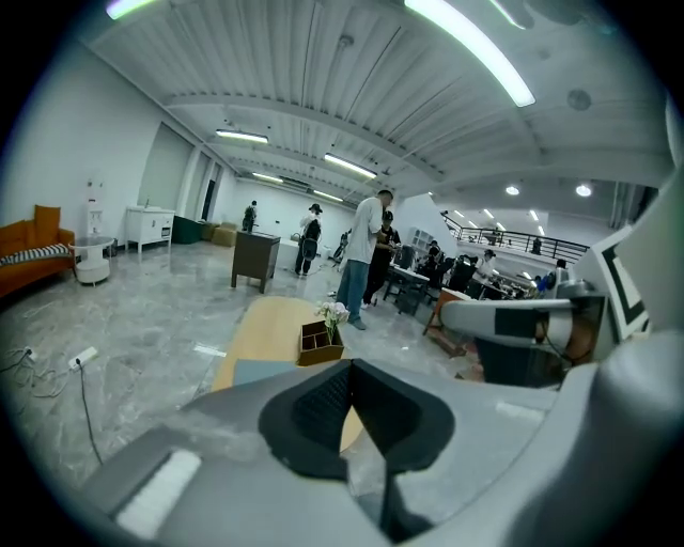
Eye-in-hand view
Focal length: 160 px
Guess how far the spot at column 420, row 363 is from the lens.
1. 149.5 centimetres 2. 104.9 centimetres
1

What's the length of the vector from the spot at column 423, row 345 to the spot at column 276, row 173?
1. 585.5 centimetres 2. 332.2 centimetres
1

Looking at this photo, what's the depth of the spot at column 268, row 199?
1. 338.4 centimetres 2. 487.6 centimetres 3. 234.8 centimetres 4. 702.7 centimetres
2

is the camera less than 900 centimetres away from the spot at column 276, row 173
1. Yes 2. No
1

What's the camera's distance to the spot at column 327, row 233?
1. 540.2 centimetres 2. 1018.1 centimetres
1

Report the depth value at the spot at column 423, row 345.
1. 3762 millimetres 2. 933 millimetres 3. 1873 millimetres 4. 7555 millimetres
3

